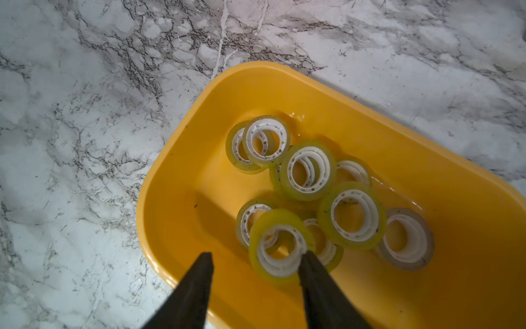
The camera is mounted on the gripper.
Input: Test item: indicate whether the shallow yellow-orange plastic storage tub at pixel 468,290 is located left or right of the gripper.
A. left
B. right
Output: B. right
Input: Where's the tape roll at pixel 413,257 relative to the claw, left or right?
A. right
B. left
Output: A. right
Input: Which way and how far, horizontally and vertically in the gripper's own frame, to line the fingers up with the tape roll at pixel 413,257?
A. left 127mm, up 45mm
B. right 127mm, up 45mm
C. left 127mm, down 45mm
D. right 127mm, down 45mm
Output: D. right 127mm, down 45mm
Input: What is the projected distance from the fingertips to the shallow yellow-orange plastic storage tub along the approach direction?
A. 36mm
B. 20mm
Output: B. 20mm
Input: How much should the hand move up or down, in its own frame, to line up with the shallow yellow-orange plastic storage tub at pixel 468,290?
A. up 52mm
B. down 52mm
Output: B. down 52mm
